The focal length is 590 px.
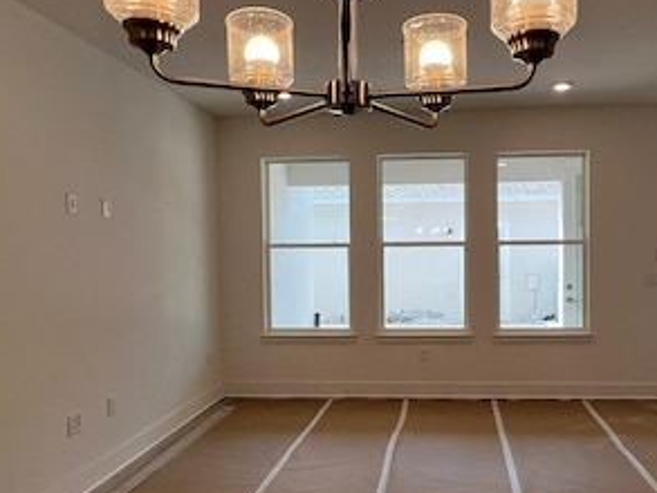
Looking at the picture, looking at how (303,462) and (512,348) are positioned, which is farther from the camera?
(512,348)

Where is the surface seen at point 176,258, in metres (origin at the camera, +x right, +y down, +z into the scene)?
(-1.13, 0.11, 4.72)

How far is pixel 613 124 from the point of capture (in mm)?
4891

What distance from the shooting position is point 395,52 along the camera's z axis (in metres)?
3.60

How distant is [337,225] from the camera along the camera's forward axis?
18.2 feet

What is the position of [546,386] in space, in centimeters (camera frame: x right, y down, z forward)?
(197, 126, 497)

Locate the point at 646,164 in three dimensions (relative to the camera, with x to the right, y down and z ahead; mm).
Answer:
(2801, -709, 4819)

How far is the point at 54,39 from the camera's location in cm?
334

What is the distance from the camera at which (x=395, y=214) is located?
212 inches

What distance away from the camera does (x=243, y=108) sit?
204 inches

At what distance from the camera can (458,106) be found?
502 cm

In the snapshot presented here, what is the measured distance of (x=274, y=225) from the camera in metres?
5.70

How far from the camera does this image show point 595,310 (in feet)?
16.1

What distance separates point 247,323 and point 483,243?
90.3 inches

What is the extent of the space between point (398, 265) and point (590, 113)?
85.7 inches

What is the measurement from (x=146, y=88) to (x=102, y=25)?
97cm

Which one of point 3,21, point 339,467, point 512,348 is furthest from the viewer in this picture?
point 512,348

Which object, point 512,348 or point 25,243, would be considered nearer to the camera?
point 25,243

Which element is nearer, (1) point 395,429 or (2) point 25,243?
(2) point 25,243

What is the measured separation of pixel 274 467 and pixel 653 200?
3.81 m

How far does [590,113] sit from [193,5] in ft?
14.3

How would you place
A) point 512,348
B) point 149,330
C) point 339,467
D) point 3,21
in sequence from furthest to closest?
point 512,348 → point 149,330 → point 339,467 → point 3,21

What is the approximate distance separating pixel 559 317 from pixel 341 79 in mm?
4264
